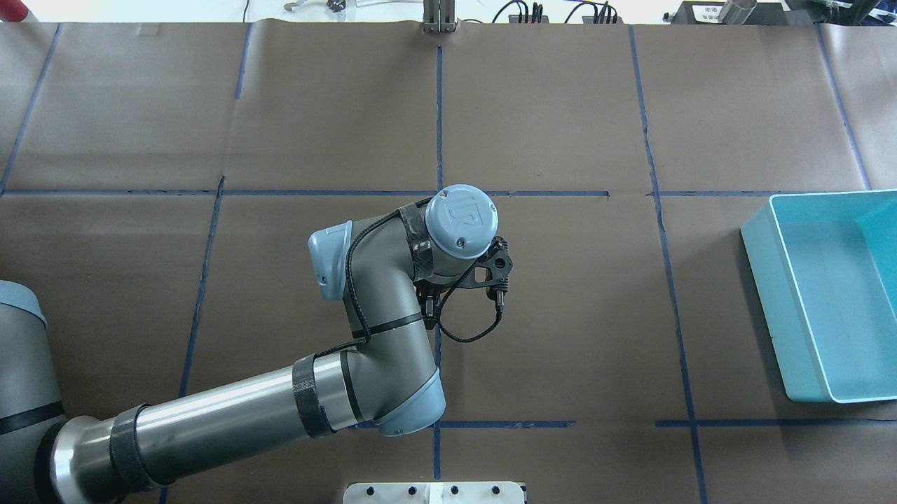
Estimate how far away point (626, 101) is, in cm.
97.4
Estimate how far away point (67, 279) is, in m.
0.829
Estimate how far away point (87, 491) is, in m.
0.443
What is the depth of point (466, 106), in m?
0.970
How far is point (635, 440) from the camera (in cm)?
75.4
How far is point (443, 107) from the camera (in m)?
0.968
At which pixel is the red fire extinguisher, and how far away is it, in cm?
(10, 10), 114.1 cm
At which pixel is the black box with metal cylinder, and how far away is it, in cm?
(706, 12), 109.7 cm
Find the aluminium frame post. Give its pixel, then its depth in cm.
(438, 16), 99.2 cm
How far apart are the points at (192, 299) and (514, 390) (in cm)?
55.4
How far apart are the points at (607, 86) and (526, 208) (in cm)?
32.2
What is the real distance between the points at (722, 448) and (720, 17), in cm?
90.3
